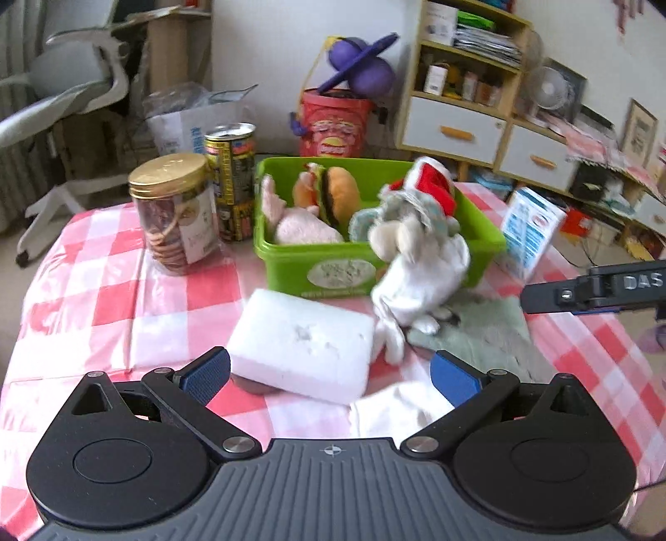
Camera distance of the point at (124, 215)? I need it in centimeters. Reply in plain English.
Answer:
About 37.1 cm.
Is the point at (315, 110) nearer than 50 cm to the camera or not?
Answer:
No
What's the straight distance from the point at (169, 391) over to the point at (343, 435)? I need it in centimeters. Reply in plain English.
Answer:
15.3 cm or so.
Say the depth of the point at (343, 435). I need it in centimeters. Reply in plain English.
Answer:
The point at (343, 435) sits about 19.9 cm away.
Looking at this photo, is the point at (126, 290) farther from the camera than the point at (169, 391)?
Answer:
Yes
